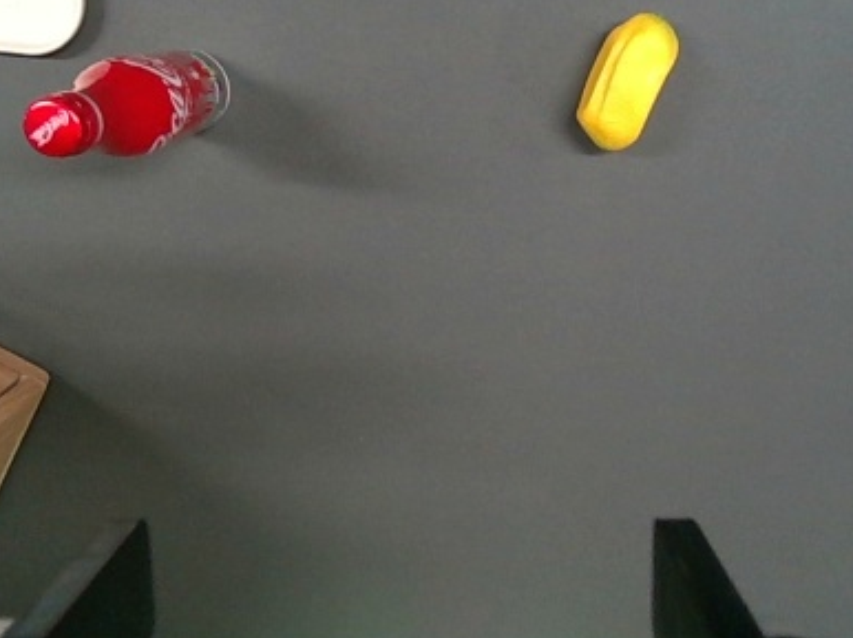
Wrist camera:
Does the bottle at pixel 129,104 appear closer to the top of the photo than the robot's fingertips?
Yes.

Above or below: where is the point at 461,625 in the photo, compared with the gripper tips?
Below.

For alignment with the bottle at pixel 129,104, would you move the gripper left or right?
Left.

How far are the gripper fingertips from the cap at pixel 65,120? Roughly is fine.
Approx. 28 cm.

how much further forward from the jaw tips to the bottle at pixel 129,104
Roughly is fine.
Approx. 27 cm.

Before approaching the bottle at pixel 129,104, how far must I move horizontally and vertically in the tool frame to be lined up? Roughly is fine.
15 cm left, then 9 cm up.

